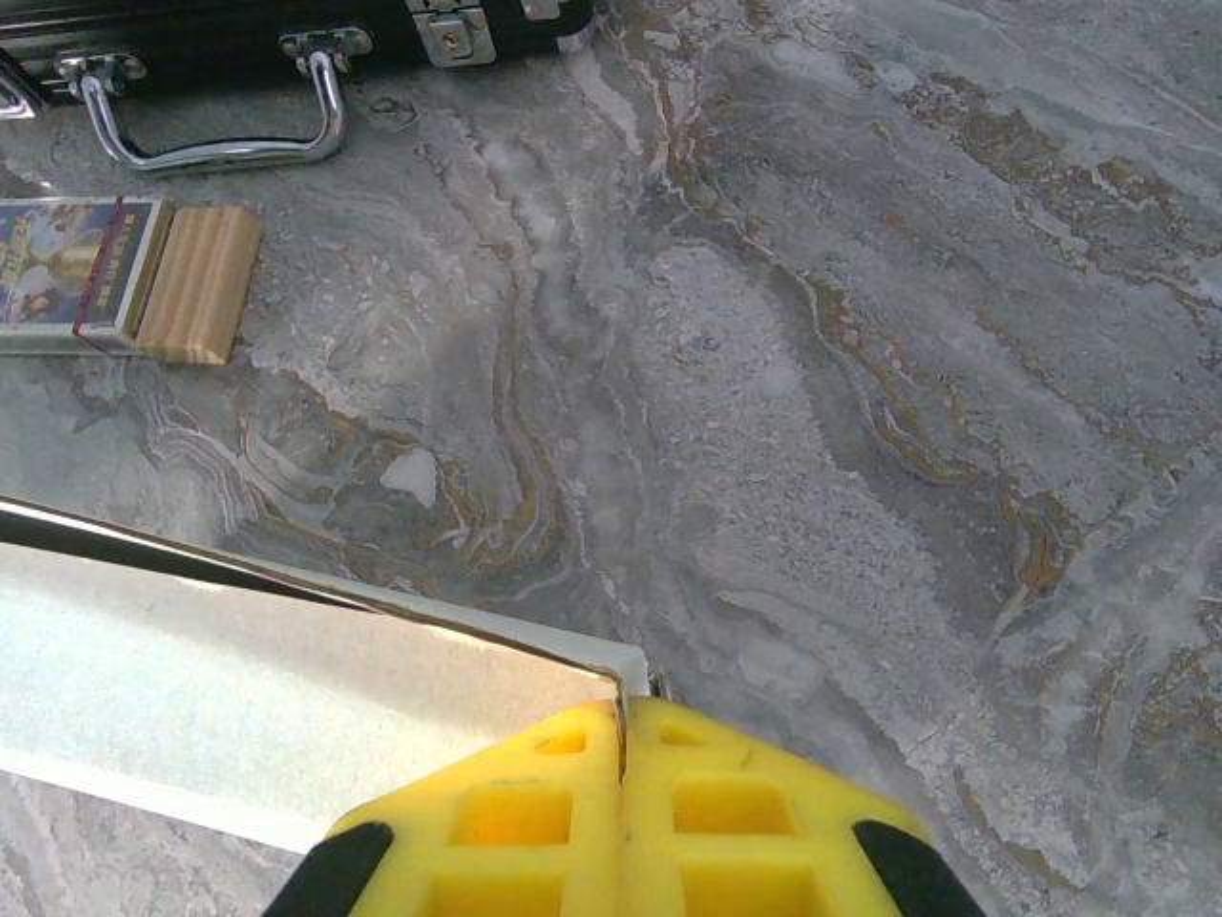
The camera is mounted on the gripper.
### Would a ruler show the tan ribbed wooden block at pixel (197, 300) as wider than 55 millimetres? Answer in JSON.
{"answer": false}

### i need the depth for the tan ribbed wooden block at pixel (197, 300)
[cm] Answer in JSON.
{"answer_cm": 27.0}

